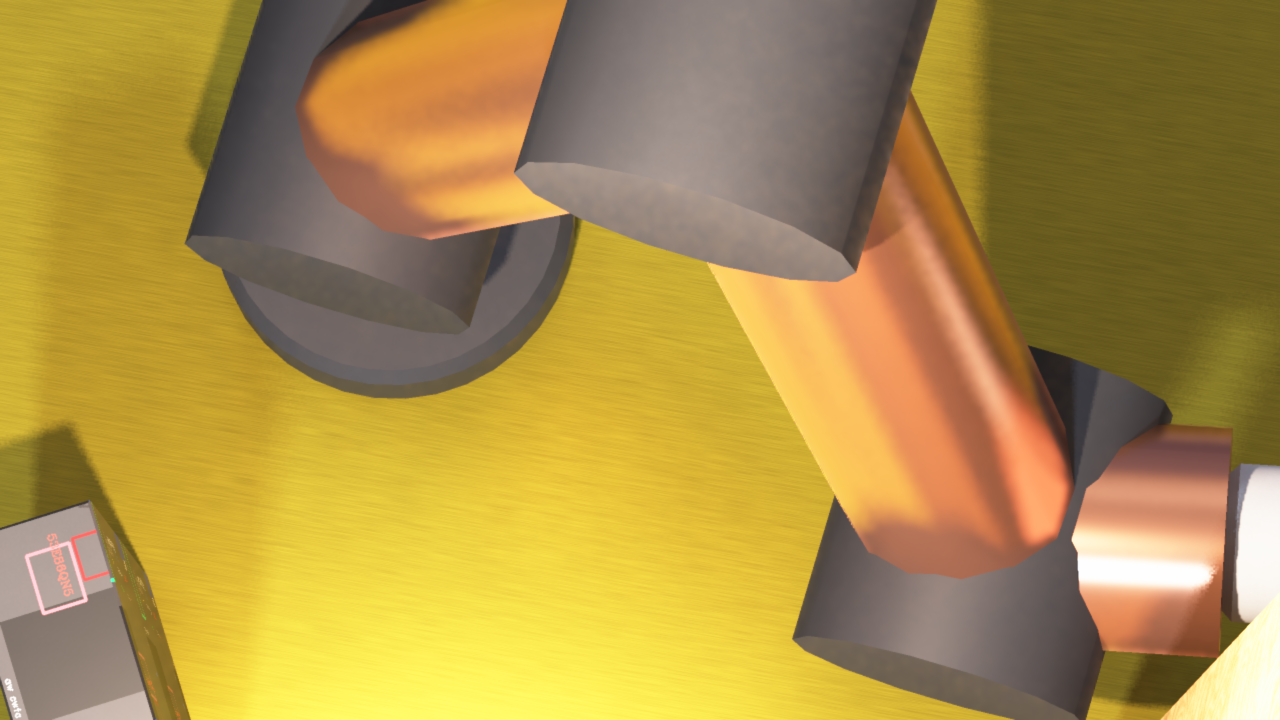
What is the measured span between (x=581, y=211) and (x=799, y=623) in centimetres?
24.0

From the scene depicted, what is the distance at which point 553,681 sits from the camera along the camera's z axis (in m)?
1.674

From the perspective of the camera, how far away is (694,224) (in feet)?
4.256

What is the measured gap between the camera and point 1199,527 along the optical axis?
1495mm

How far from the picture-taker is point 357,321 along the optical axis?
1.658 metres

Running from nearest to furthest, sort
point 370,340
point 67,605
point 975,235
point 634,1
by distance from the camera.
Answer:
1. point 634,1
2. point 975,235
3. point 67,605
4. point 370,340

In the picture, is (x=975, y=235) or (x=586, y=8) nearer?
(x=586, y=8)

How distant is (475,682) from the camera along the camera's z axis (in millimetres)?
1674

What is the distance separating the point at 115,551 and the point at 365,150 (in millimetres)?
159

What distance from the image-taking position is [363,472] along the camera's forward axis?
66.35 inches

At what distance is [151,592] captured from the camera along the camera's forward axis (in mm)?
1673

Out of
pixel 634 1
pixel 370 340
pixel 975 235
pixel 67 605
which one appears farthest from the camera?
pixel 370 340

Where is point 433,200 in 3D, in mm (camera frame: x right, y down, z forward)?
(-57, -44, 1458)

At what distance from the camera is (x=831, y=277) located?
1.312m

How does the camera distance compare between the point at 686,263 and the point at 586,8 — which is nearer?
the point at 586,8

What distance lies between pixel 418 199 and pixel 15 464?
10.66 inches

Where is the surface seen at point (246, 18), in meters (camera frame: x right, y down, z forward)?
(-0.127, -0.110, 1.710)

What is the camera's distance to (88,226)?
5.574 feet

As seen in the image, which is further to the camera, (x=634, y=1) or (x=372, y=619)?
(x=372, y=619)

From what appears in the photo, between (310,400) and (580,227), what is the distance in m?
0.103

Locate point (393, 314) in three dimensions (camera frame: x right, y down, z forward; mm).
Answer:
(-73, -13, 1571)

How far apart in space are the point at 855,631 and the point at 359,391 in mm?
246

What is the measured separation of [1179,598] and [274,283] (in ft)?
0.947
